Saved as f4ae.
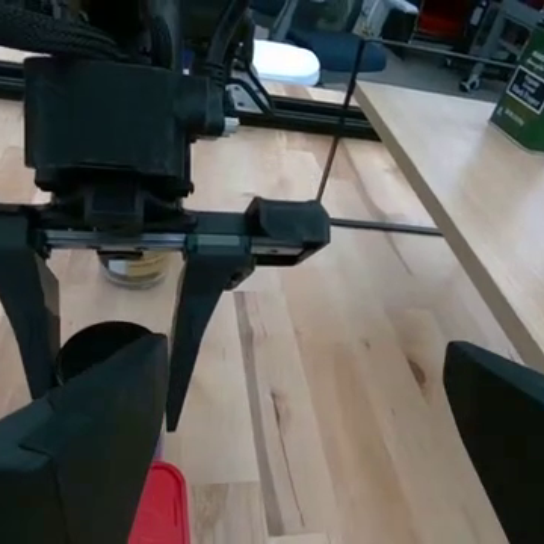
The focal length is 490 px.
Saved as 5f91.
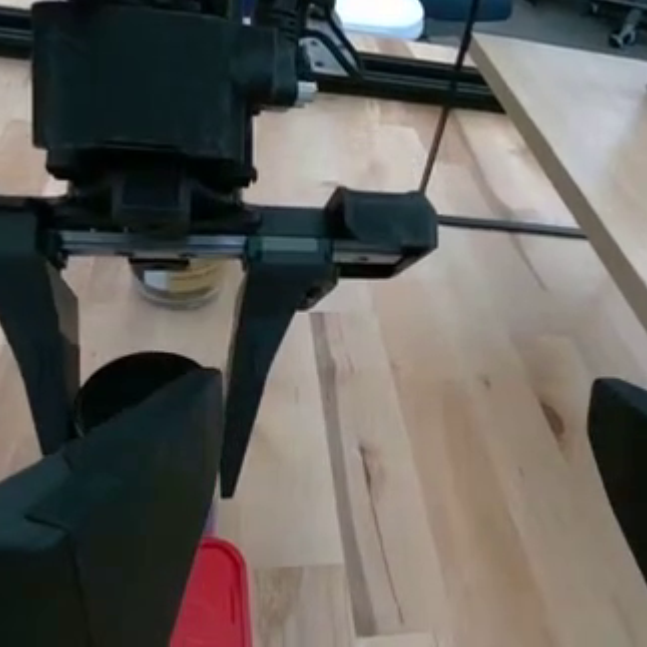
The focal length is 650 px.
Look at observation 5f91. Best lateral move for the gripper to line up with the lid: left.
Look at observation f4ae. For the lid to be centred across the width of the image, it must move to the right.
